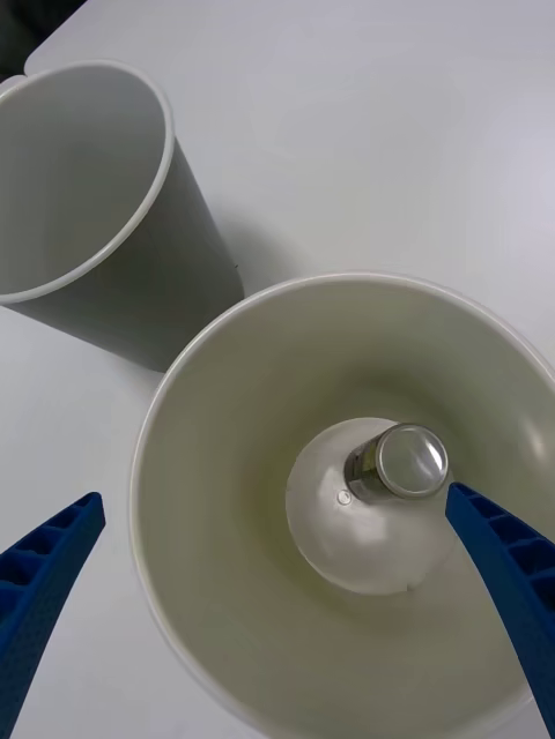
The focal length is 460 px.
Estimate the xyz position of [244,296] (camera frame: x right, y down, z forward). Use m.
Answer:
(-0.032, -0.087, 0.514)

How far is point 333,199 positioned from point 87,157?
26.5 cm

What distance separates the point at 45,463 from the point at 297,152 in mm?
474

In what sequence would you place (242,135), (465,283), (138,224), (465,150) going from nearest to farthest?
1. (138,224)
2. (465,283)
3. (465,150)
4. (242,135)

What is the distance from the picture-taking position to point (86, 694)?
41.5cm

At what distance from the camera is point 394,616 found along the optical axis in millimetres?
297

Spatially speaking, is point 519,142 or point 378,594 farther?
point 519,142

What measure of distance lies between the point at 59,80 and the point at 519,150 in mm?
456

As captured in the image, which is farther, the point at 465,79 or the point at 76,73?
the point at 465,79

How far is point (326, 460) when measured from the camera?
0.40m

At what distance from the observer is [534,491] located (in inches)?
9.16

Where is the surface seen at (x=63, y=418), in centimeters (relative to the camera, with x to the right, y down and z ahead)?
(-24.1, 5.3, 52.1)

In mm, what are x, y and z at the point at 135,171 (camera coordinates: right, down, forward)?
(-127, -187, 418)

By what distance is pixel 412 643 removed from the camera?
24.9cm

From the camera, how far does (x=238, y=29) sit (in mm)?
660

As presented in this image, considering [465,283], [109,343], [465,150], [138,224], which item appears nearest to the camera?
[138,224]

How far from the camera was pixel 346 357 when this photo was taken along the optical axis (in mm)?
302

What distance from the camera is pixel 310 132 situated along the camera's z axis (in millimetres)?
563

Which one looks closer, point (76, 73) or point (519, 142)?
point (76, 73)

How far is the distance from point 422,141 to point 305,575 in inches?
18.88

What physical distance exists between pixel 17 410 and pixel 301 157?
46.0 centimetres

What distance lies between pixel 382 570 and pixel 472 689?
0.17m

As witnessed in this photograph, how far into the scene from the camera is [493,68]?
20.79 inches
